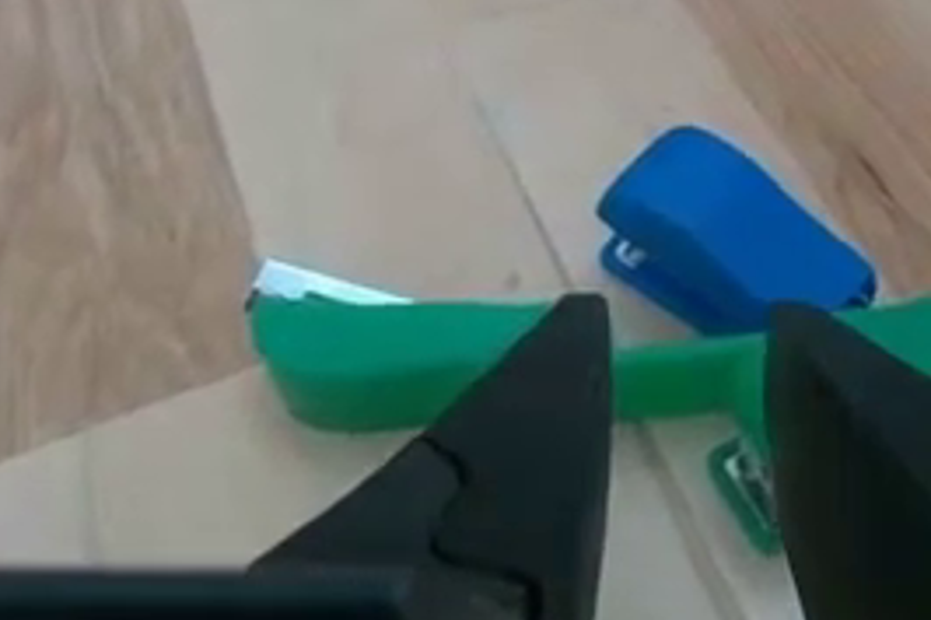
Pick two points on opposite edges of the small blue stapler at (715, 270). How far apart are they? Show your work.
Physical size ≈ 2.5 cm
Edges: (674, 317), (785, 191)
Size in pixels = sqrt((785 - 674)^2 + (317 - 191)^2) = 168 px
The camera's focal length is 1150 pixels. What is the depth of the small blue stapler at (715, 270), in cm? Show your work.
Depth = focal length * physical size / size in pixels = 1150 * 2.5 / 168 = 17.1 cm
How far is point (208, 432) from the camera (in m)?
0.16
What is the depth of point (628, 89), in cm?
20.4
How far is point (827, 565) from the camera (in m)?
0.09
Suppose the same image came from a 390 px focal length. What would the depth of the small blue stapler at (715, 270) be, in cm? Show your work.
Depth = focal length * physical size / size in pixels = 390 * 2.5 / 168 = 5.8 cm
